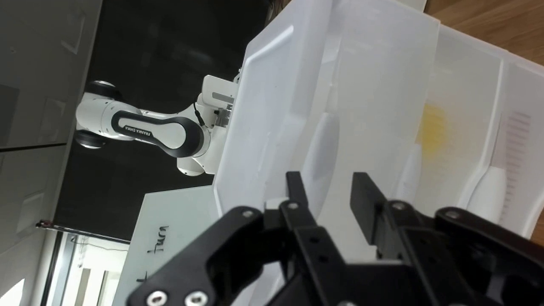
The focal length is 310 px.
Q: Tell me how far into the scene the spot at x=43, y=138 sits, measured from the camera. Reply in plain English.
A: Maybe 360cm.
Q: Camera-to-spot at x=175, y=175 range? Reply in plain English.
A: Estimated at 204cm.
Q: does the spot at x=129, y=45 sit further than 300cm away from the lens
A: No.
Q: Pick the nearer of the spot at x=379, y=162 and the spot at x=108, y=100. Reply in plain English.
A: It's the spot at x=379, y=162.
Q: Work out how far the spot at x=320, y=182 is from the camera's viewpoint. Reply in plain English.
A: Roughly 21cm from the viewpoint.
